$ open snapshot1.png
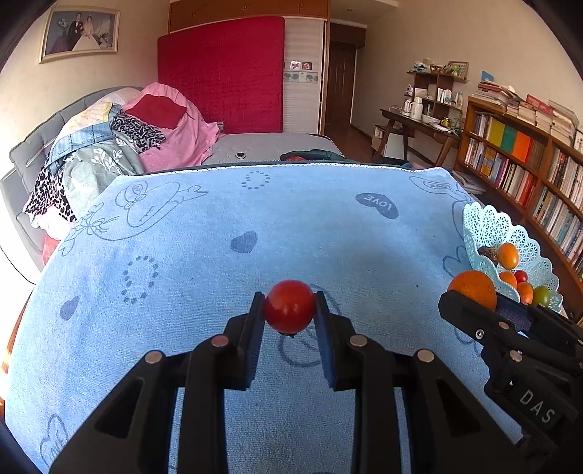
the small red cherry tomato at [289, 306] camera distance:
4.2 inches.
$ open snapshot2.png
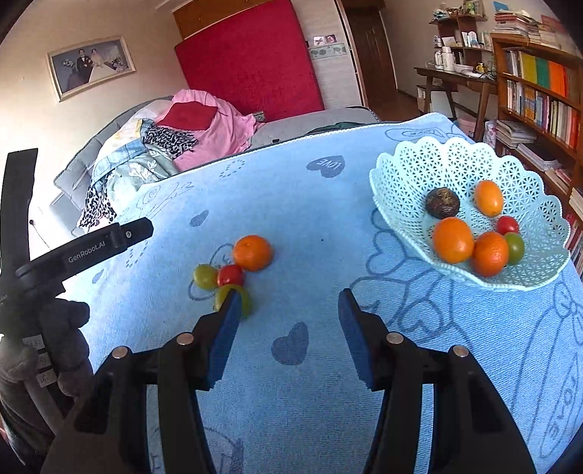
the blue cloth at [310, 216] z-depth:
10.8 inches.
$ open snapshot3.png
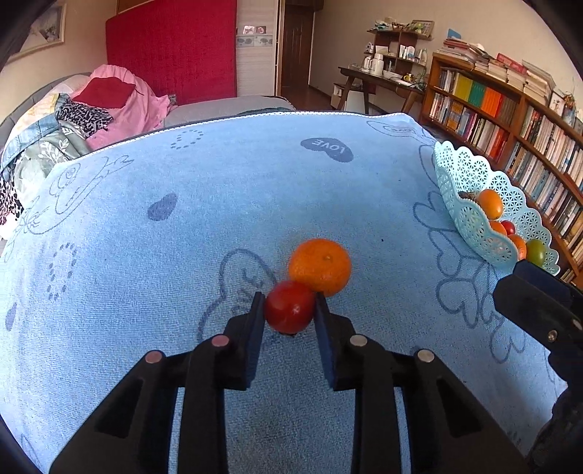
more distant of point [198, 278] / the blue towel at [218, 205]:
The blue towel at [218, 205].
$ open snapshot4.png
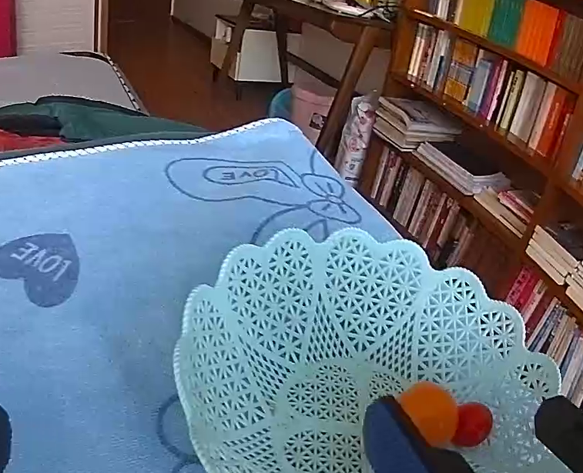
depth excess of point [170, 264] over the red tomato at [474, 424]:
3.2 inches.
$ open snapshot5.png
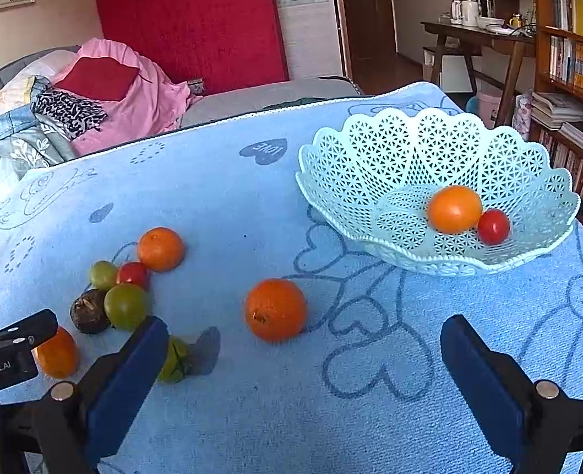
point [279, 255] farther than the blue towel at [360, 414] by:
4.2 inches.
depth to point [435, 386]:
6.1 inches.
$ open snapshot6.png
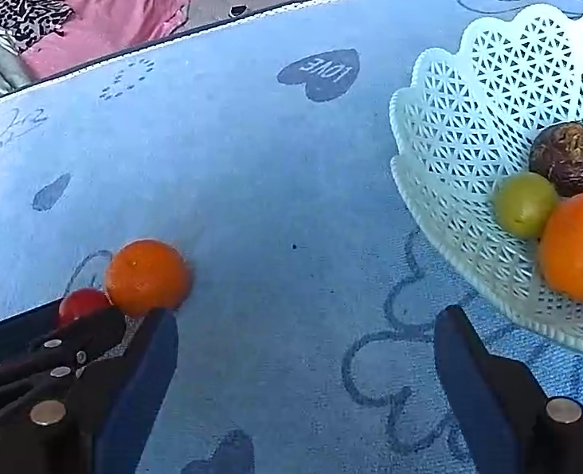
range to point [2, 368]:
5.5 inches.
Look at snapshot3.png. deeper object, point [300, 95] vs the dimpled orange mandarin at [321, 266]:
Point [300, 95].
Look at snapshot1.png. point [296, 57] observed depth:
92.6 inches.
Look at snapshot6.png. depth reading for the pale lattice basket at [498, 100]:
8.7 inches.
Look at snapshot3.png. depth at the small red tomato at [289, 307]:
4.2 inches.
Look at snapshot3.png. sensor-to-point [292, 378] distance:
4.4 inches.
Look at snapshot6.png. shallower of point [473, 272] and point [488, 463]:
Point [488, 463].
